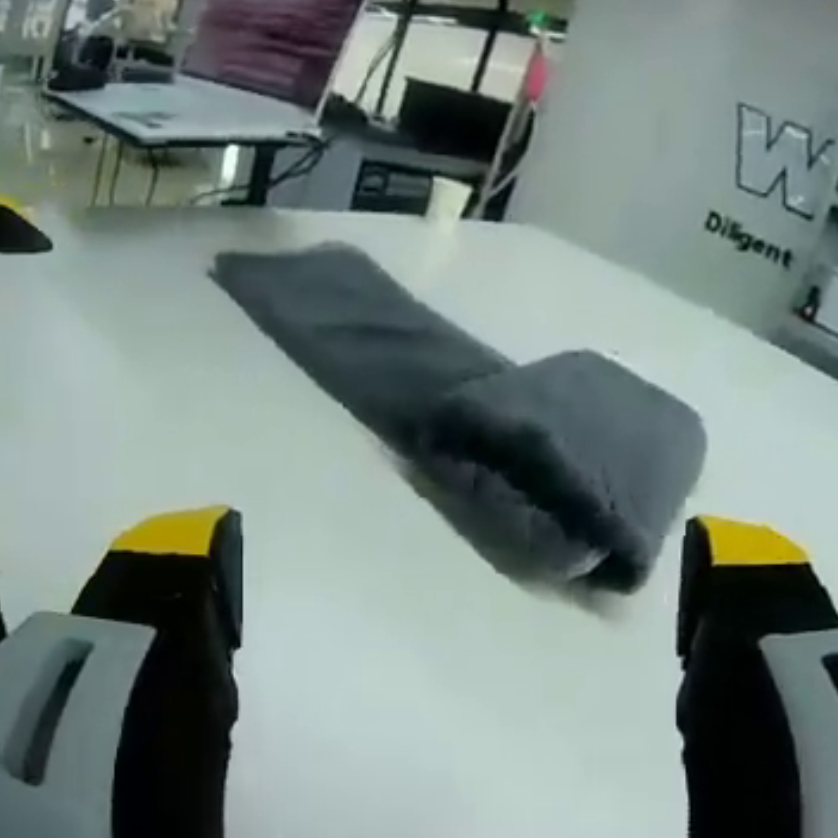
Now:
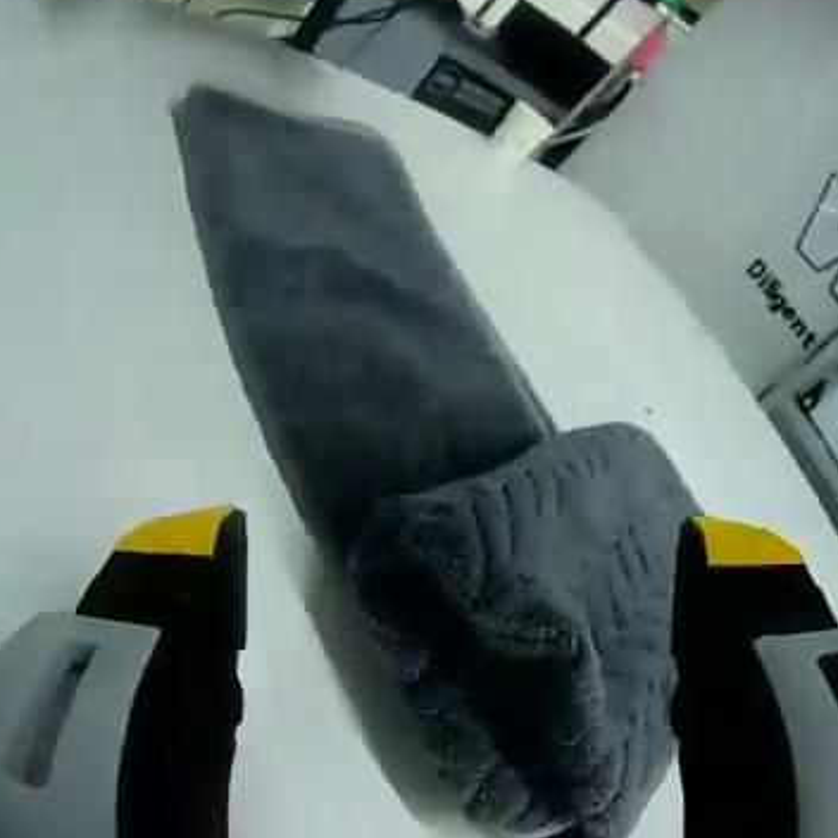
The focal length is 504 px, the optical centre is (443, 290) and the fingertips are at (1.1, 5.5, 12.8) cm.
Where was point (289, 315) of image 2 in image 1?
[342, 358]
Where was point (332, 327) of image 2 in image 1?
[370, 356]
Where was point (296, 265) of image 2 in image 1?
[335, 334]
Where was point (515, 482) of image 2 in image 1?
[493, 381]
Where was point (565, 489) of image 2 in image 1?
[531, 381]
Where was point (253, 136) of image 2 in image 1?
[271, 273]
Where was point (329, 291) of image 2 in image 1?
[361, 340]
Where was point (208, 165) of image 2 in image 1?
[252, 298]
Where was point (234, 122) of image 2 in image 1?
[254, 269]
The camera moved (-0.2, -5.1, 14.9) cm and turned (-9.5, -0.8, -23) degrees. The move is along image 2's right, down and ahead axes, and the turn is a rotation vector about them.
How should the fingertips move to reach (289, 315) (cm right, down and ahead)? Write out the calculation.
Same point in image 1: (342, 358)
Lens distortion: small
With the camera's turn undone = (342, 358) rotated by (9.5, 0.8, 23) degrees = (347, 233)
Parallax in y = 233 - 315 = -82 px
Pixels from centre = 233 - 290 = -57 px
Depth = (focal length · move down - pixels from centre · move ahead) / parallax = (504 · (-5.1) - (-57) · 14.9) / (-82) = (-2570.4 - (-849.3)) / (-82) = -1721.1 / (-82) = 21.0 cm
Right of the camera ≈ -6.7 cm
Down from the camera ≈ 1.1 cm
From the fingertips = (right, down, depth) - fingertips = (-6.7, 1.1, 21.0) - (1.1, 5.5, 12.8) = (-7.8, -4.4, 8.2) cm
Between the fingers? no
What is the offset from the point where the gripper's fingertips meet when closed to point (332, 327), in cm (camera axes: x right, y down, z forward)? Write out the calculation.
Same point in image 1: (370, 356)
Lens distortion: small
With the camera's turn undone = (370, 356) rotated by (9.5, 0.8, 23) degrees = (374, 242)
Parallax in y = 242 - 327 = -85 px
Pixels from centre = 242 - 290 = -48 px
Depth = (focal length · move down - pixels from centre · move ahead) / parallax = (504 · (-5.1) - (-48) · 14.9) / (-85) = (-2570.4 - (-715.2)) / (-85) = -1855.2 / (-85) = 21.8 cm
Right of the camera = (x - centre x) · depth / focal length = (332 - 443) · 21.8 / 504 = -4.8 cm
Down from the camera = (y - centre y) · depth / focal length = (327 - 290) · 21.8 / 504 = 1.6 cm
From the fingertips = (right, down, depth) - fingertips = (-4.8, 1.6, 21.8) - (1.1, 5.5, 12.8) = (-5.9, -3.9, 9.0) cm
Between the fingers? no
